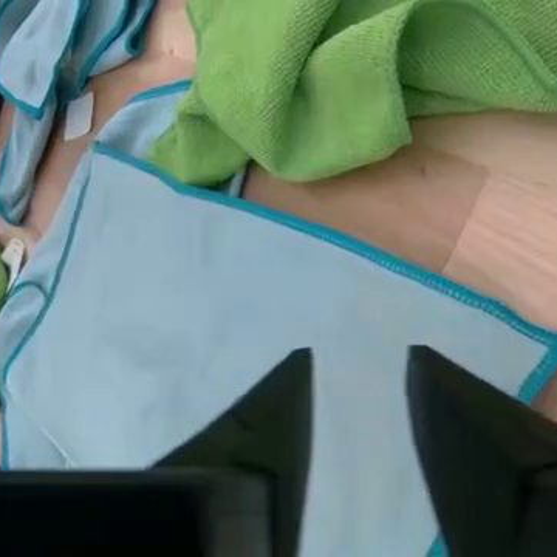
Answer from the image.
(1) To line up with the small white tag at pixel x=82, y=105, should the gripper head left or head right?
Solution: Left
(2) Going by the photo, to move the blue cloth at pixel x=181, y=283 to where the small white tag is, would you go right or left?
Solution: Left
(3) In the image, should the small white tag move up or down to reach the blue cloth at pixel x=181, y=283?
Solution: Down
